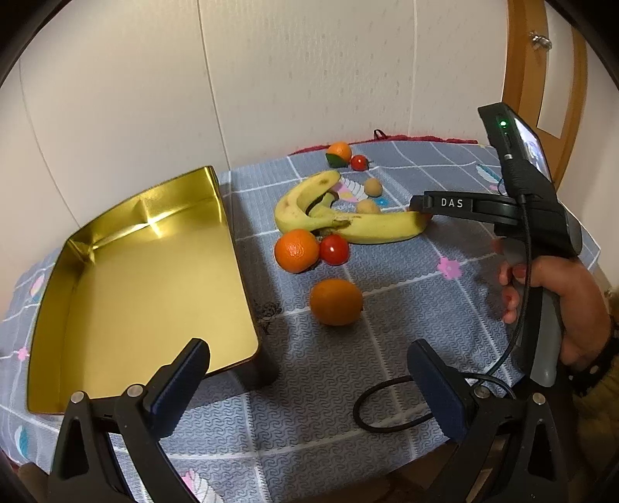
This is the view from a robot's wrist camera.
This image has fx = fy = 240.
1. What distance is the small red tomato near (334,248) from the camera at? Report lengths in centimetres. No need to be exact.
21
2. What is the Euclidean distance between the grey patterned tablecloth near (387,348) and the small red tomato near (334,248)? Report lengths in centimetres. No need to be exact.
10
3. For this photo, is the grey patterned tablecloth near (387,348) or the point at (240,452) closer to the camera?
point at (240,452)
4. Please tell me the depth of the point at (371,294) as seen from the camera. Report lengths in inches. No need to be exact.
8
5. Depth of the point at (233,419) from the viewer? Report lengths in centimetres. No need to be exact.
14
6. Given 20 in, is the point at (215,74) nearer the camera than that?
Yes.
